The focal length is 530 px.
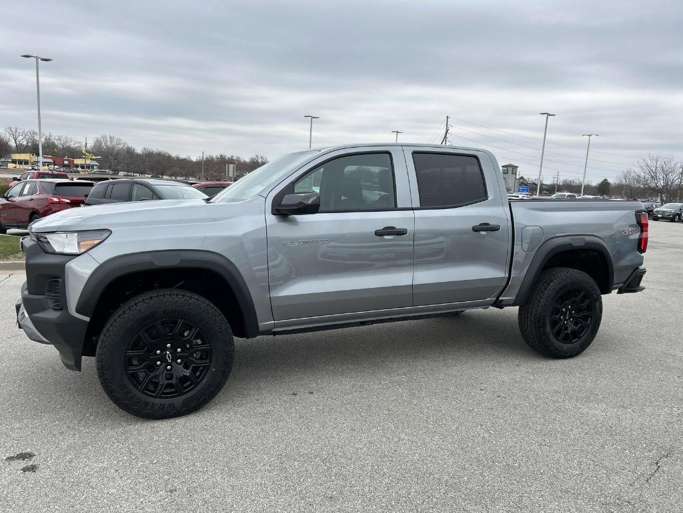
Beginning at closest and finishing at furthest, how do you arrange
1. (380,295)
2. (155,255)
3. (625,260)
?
(155,255) < (380,295) < (625,260)

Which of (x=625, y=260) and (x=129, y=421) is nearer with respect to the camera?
(x=129, y=421)

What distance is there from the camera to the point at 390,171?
418 centimetres

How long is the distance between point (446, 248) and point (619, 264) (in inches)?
77.2

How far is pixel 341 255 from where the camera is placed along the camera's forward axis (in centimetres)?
386

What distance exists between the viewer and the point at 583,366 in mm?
4652

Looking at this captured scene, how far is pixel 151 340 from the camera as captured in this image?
336 centimetres

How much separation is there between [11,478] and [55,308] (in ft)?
3.29

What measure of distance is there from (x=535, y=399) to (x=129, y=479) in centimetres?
279

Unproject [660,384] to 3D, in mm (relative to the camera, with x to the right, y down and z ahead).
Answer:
(2593, 1038, 4270)

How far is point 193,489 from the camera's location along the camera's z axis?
2688mm

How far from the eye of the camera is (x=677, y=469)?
2951mm

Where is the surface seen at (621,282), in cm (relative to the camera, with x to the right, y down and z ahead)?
(272, 26, 509)

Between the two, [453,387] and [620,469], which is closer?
[620,469]

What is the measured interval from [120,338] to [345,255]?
1.61 m

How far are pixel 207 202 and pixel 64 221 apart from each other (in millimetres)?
1002

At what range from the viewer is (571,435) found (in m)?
3.34

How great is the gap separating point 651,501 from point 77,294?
11.1ft

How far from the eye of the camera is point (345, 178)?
13.2ft

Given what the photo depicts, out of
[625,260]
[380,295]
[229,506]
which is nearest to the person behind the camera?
[229,506]

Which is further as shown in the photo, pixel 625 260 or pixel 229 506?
pixel 625 260

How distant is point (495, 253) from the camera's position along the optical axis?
14.6ft

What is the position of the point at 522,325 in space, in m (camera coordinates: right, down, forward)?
(1.64, 0.63, 4.77)
